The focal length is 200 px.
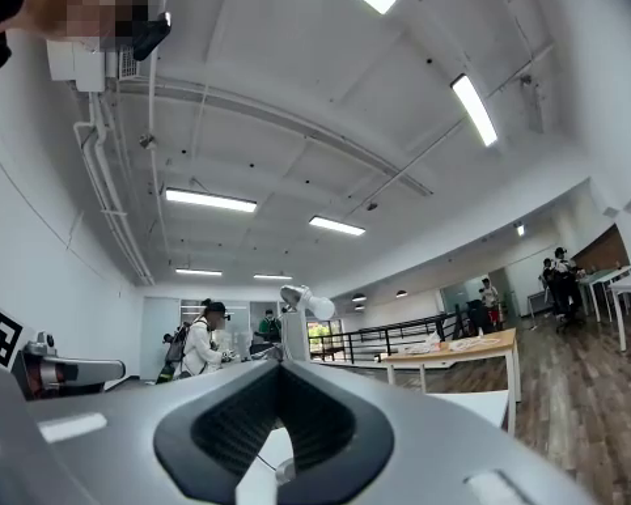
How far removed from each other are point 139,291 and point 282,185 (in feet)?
17.096

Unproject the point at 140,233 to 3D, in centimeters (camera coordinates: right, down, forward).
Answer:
(-412.3, -51.6, 360.5)

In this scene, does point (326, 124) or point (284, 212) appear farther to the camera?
point (284, 212)

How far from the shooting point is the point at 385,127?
2.470m

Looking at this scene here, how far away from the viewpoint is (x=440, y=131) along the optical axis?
8.313 feet

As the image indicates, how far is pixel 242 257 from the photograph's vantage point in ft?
19.732

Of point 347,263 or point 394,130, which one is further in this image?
point 347,263

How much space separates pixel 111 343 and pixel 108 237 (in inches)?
88.11

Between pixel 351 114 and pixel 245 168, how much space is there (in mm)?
1746

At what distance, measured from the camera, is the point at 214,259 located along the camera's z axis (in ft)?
19.093

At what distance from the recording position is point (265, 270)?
20.896ft

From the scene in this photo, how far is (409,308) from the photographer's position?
6437 millimetres

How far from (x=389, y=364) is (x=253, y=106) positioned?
117.55 inches

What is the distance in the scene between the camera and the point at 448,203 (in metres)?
3.605

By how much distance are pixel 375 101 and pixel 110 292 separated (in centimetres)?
566.5

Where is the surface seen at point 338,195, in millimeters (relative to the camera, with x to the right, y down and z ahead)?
(471, -1138, 3929)

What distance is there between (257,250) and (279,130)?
3961 mm

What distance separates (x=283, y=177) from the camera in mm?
3247

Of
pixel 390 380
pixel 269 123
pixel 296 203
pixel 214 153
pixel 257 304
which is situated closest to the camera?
pixel 390 380

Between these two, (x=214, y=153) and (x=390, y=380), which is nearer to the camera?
(x=390, y=380)

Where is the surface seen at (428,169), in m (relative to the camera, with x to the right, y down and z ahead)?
(2.061, -1.486, 3.282)

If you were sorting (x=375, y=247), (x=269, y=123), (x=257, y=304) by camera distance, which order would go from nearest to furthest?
1. (x=269, y=123)
2. (x=375, y=247)
3. (x=257, y=304)

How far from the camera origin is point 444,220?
3.652m
